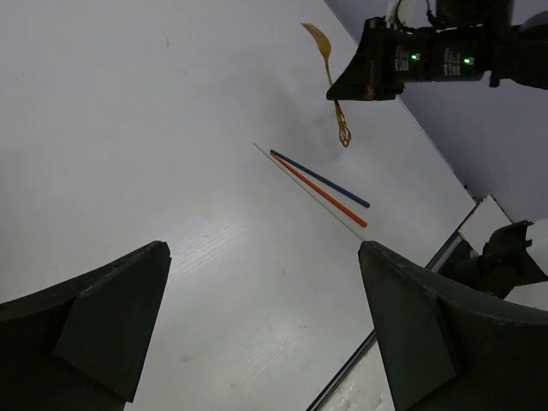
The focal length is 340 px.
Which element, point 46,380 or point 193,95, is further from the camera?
point 193,95

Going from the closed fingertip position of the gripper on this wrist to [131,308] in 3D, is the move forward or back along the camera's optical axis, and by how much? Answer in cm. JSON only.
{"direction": "back", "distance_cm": 3.9}

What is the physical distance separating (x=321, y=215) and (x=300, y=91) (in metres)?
0.24

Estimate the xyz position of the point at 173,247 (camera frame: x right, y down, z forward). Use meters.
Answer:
(-0.114, 0.041, 0.371)

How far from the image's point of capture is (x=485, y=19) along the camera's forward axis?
1.081ft

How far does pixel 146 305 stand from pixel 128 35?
0.46 m

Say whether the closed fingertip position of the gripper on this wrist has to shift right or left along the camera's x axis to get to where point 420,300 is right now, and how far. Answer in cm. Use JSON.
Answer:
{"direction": "right", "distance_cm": 4.3}

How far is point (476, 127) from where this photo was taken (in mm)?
712

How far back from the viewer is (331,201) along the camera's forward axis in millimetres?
512

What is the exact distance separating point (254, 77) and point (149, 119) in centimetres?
20.4

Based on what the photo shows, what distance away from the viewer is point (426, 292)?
8.5 centimetres

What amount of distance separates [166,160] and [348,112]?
0.37 m

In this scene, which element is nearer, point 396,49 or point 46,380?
point 46,380

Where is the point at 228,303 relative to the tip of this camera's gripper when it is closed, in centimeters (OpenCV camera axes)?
(-4.8, 8.8, 22.5)

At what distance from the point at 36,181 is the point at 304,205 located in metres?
0.32

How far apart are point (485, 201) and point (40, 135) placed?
2.635 feet

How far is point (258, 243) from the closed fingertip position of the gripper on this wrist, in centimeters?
27.5

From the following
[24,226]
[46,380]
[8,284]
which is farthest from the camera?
[24,226]

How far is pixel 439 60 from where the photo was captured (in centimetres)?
37.0

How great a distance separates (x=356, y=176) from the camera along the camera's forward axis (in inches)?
22.21

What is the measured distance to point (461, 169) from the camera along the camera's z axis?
77.0cm

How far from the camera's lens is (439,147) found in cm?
78.2

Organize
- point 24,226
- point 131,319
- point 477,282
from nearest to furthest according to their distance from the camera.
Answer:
1. point 131,319
2. point 24,226
3. point 477,282

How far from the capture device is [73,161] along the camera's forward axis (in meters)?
0.36

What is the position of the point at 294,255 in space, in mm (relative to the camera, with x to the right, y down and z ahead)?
(23, 59, 441)

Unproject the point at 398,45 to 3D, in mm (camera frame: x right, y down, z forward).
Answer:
(145, -196, 395)

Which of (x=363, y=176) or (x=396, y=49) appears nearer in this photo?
(x=396, y=49)
